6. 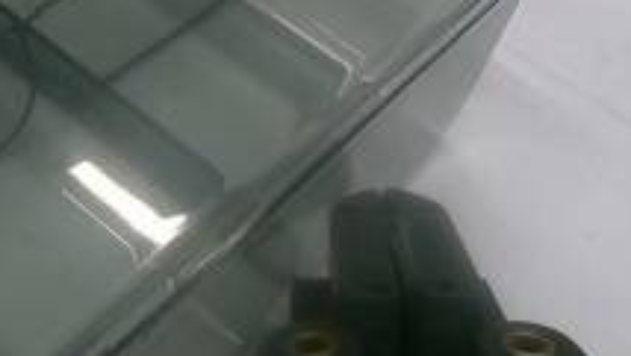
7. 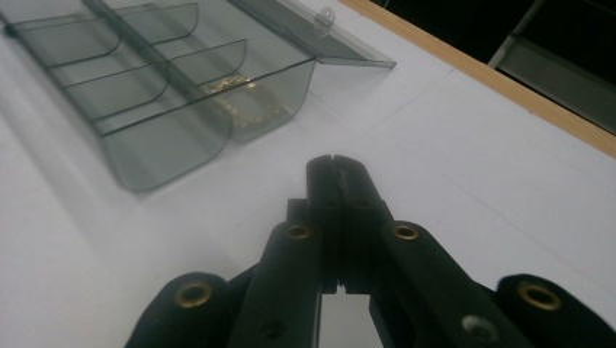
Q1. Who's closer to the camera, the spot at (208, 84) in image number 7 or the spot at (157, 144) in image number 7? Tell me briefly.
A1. The spot at (157, 144) in image number 7, it seems.

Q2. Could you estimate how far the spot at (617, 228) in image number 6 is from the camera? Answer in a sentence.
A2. It's roughly 13.5 cm from the lens.

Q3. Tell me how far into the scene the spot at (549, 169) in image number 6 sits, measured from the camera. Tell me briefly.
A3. 14.2 cm, roughly.

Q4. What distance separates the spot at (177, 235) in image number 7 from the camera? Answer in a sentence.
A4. I'd say 14.4 cm.

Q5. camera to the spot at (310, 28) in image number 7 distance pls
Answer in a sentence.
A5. That's 30.4 cm.

